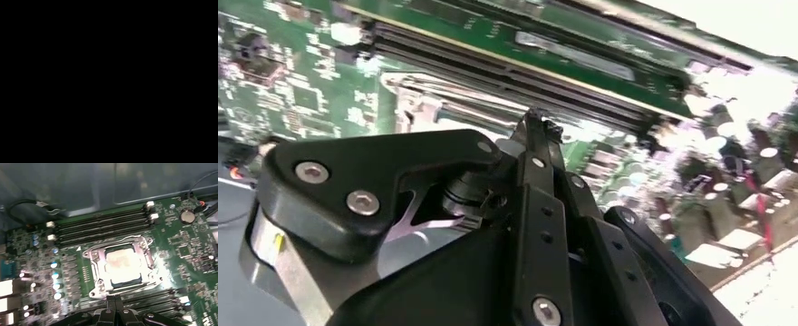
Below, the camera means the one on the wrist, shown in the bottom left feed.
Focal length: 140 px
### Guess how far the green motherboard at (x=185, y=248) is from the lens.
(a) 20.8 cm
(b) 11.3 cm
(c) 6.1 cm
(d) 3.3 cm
a

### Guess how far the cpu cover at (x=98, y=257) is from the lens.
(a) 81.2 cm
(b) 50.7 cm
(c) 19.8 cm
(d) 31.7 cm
c

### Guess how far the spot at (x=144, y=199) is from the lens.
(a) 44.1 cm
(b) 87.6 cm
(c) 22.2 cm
c

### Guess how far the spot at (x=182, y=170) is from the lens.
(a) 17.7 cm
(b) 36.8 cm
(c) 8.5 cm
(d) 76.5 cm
a

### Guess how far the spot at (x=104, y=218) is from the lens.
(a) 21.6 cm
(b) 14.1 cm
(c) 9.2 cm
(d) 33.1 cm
a

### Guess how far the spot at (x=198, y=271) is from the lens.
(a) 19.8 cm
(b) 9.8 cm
a

